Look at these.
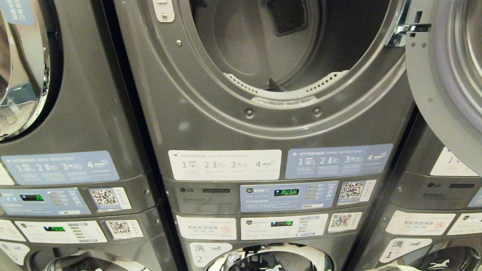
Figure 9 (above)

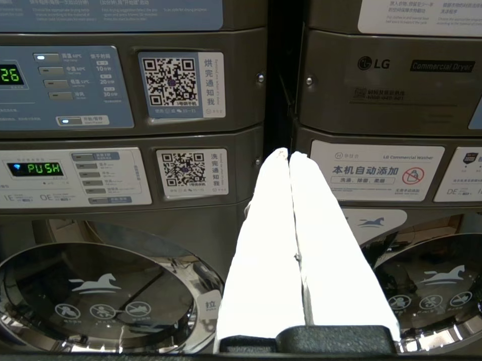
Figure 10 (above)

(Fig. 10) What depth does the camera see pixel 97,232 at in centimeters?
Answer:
57.3
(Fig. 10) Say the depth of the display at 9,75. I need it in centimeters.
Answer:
39.2
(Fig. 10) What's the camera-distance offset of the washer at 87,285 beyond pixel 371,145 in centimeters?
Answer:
21.8
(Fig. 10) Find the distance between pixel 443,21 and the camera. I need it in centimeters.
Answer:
35.2
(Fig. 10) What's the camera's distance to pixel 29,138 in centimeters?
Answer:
44.1
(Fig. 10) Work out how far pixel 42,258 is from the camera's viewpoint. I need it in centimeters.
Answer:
62.8
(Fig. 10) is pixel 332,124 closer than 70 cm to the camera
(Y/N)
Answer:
Y
